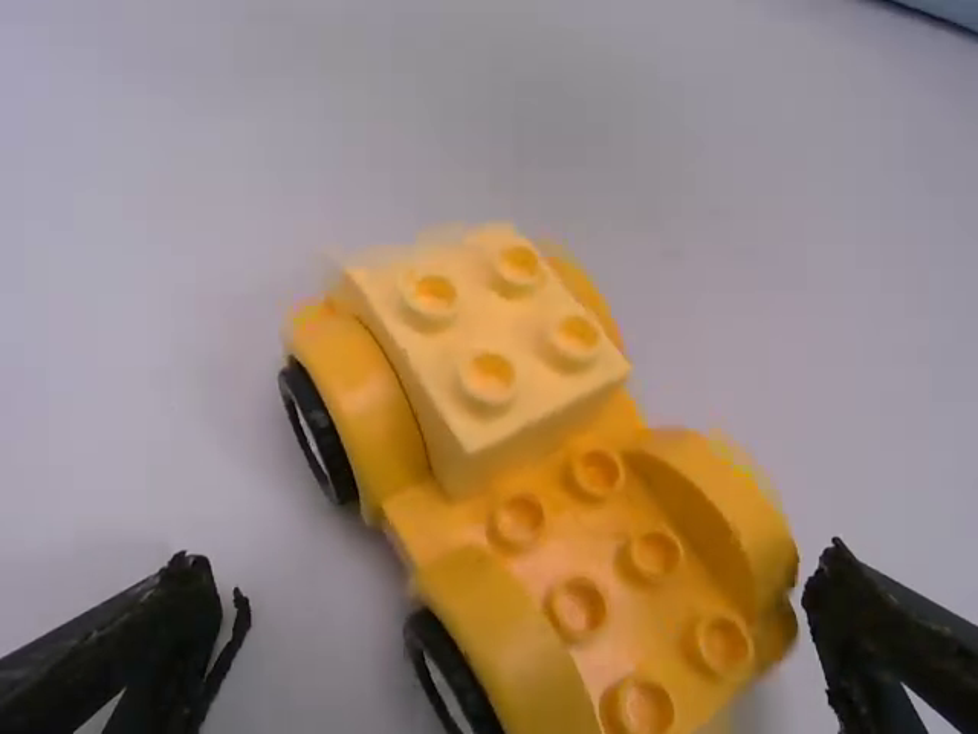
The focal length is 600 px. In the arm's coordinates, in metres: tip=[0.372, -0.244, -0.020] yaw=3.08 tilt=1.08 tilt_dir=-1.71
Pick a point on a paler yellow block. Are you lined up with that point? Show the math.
Paler yellow block: at (482, 360)
Spot straight below the gripper: (505, 589)
Gap right in the image ≈ -0.007 m
Gap up in the image ≈ 0.028 m
Image right, in the arm's axes = (cos(yaw), sin(yaw)) = (cos(3.08), sin(3.08)) = (-0.998, 0.062)
Image up, in the arm's axes = (-sin(yaw), cos(yaw)) = (-0.062, -0.998)
Move = gap right * image right + gap up * image up = -0.007 * (-0.998, 0.062) + 0.028 * (-0.062, -0.998) = (0.005, -0.028) m
Goal = tip + move = (0.372, -0.244) + (0.005, -0.028) = (0.377, -0.272) m
Length of the move = sqrt(0.005^2 + (-0.028)^2) = 0.028 m
Lined up (within 0.02 m)? 0.028 >= 0.02, so no
